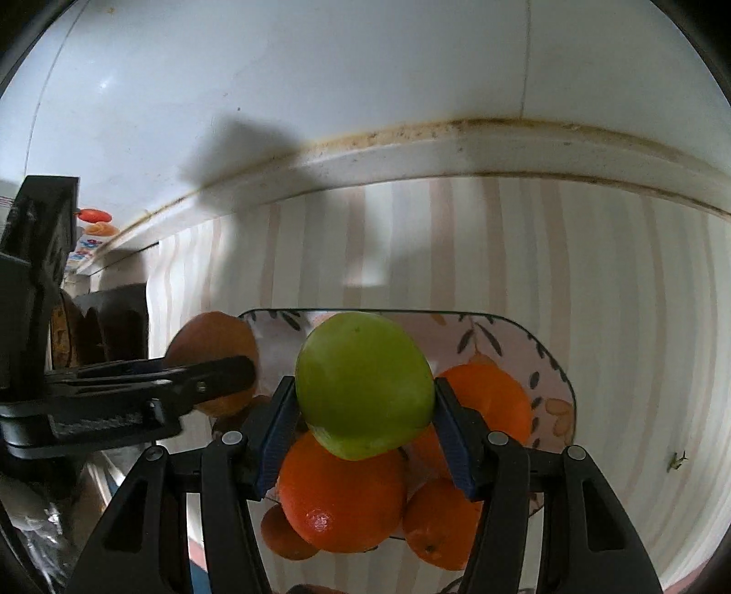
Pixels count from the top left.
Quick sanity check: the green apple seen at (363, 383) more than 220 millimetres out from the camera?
No.
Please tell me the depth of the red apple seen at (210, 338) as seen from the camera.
Around 147 millimetres.
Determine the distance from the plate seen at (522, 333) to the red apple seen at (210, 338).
Around 176 millimetres.
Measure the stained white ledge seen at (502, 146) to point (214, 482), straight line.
Around 210 millimetres.
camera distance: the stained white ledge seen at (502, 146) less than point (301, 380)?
No.
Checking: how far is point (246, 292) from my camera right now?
Around 240 millimetres.
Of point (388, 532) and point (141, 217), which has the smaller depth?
Point (388, 532).
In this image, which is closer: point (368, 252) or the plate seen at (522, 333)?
The plate seen at (522, 333).
